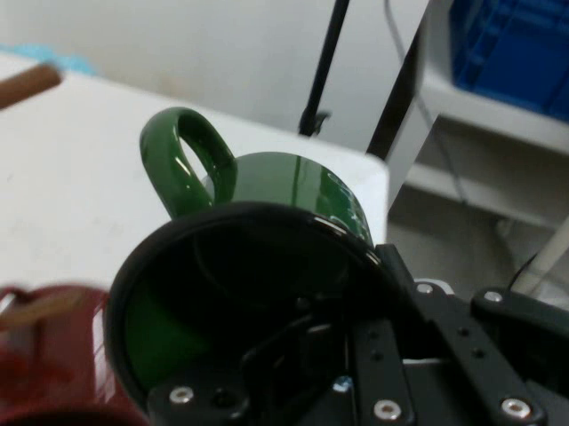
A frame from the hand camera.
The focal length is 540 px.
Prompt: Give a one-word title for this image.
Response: Mugs

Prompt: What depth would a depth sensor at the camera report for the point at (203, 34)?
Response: 98.7 centimetres.

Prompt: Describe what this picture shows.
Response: A black gripper is at a green mug with a dark rim over a white table, with a dark red mug at the left and a blue crate in the background.

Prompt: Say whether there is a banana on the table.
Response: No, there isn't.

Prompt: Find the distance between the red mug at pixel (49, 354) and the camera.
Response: 29.0 centimetres.

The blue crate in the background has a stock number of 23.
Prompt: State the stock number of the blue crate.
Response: It's 23.

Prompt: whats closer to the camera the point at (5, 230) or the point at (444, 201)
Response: The point at (5, 230).

